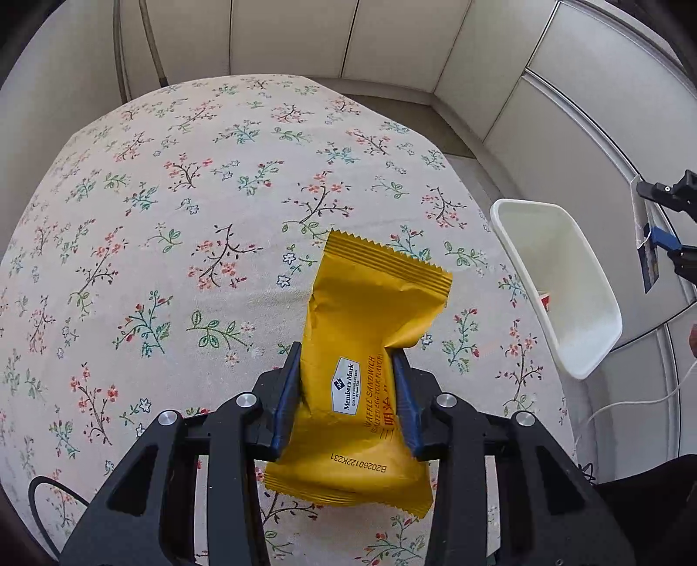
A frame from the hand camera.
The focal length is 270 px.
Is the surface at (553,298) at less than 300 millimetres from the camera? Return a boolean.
False

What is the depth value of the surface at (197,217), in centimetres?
18.8 centimetres.

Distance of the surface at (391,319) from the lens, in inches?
4.3 inches.

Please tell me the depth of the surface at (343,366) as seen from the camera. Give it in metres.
0.100 metres.

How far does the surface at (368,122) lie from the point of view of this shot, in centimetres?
30.5 centimetres.

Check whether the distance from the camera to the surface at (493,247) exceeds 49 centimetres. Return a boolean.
False

